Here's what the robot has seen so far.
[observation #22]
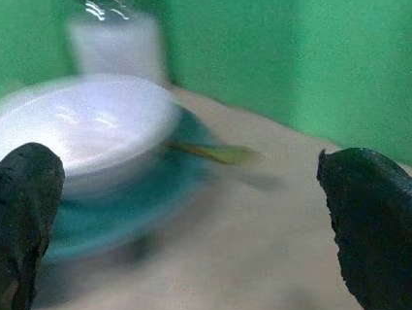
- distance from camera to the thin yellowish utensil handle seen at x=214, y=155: 30cm.
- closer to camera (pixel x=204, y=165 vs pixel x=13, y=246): Pixel x=13, y=246.
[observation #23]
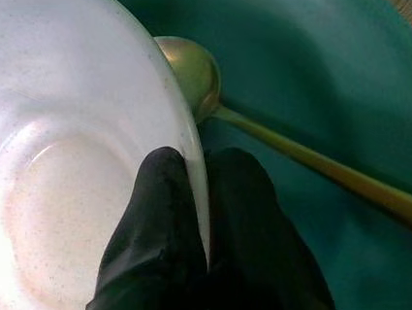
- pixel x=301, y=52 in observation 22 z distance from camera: 34cm.
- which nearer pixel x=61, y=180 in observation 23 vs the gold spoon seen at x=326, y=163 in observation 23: The gold spoon seen at x=326, y=163 in observation 23.
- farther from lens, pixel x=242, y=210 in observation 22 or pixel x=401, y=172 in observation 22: Pixel x=242, y=210 in observation 22.
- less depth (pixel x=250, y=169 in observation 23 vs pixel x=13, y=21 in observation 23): Pixel x=250, y=169 in observation 23.
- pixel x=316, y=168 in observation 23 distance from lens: 12cm.
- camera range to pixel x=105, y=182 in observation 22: 25cm.
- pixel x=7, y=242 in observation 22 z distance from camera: 7cm.
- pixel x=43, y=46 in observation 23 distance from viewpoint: 13cm.
